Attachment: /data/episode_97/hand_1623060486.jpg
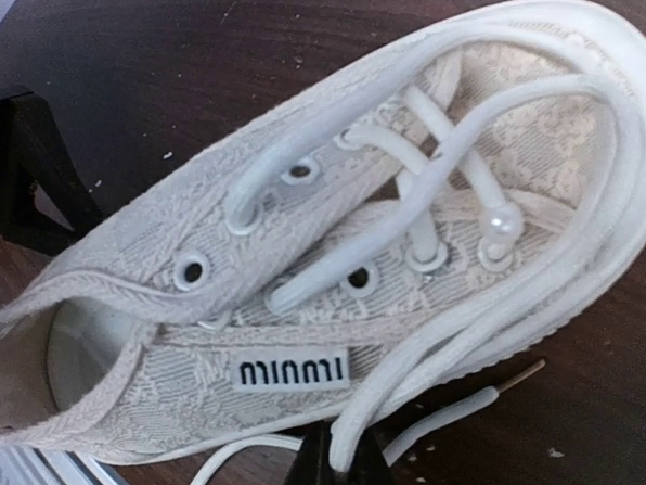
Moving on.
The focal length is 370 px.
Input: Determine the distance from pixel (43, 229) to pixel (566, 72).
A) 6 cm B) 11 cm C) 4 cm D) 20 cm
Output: D
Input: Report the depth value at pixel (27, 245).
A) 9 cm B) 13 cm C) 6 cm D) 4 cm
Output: B
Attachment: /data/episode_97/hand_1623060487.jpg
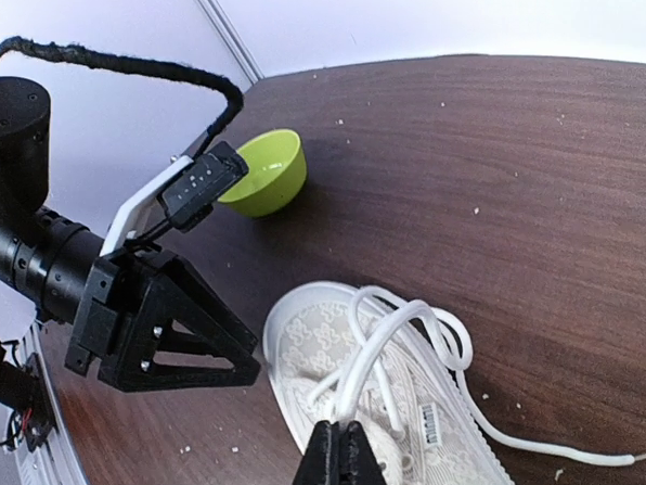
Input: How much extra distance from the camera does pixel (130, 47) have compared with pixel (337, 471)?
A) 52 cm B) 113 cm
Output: A
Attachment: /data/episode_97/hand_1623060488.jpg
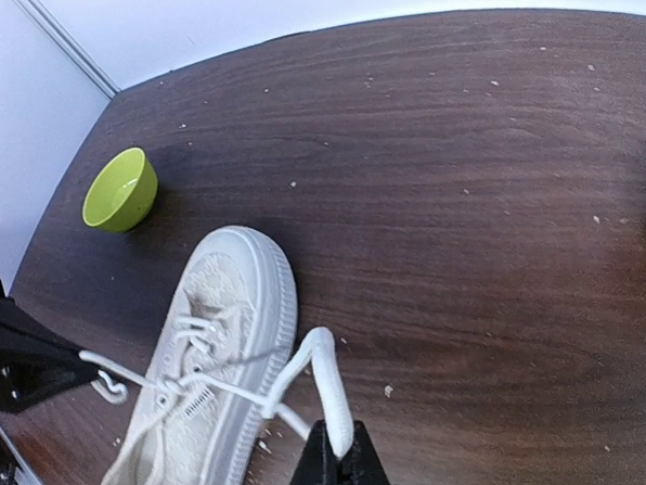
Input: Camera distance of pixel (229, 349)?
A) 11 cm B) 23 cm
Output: B
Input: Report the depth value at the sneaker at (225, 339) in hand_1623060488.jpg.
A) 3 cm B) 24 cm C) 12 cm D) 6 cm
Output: B
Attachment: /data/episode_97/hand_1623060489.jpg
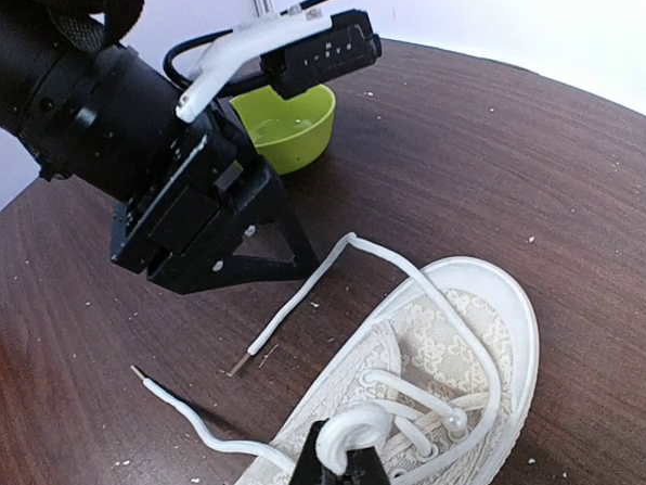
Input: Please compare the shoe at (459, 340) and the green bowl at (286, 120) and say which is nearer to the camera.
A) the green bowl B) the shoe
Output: B
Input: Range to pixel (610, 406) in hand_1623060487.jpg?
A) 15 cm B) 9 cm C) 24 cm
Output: A
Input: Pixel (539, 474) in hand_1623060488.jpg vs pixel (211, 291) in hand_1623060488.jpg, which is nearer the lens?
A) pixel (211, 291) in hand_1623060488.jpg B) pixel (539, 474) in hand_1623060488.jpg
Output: B
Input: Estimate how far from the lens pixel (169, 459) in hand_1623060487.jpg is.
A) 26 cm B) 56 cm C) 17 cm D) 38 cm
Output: A
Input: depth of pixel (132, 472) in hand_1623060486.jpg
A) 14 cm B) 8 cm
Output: A
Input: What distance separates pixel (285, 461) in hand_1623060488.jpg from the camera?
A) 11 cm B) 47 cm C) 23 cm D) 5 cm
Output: C
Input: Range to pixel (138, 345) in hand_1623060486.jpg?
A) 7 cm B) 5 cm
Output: A
